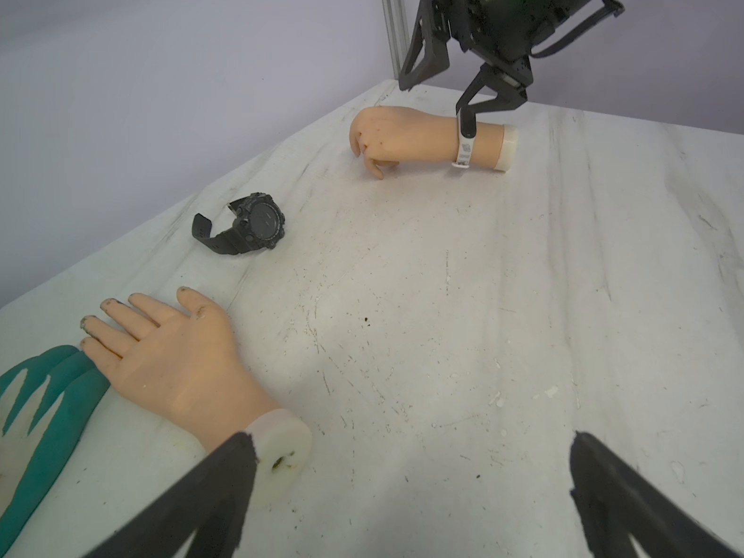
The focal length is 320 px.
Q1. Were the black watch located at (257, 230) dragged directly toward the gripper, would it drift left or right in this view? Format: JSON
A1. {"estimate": "right"}

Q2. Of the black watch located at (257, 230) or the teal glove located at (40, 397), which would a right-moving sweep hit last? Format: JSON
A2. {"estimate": "the black watch"}

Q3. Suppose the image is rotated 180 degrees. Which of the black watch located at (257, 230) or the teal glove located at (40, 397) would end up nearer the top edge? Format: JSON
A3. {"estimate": "the teal glove"}

